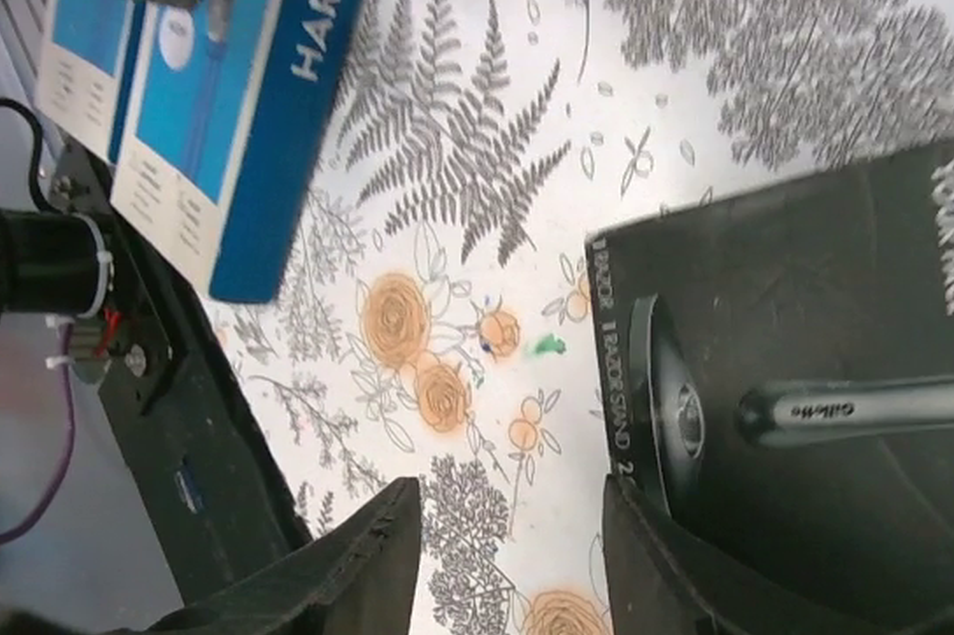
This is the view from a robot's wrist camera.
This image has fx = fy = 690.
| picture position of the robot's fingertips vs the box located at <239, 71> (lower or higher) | lower |
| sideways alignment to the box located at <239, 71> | 12 cm left |
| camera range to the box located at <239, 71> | 29 cm |
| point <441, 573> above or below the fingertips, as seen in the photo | below |
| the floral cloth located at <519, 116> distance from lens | 25 cm |
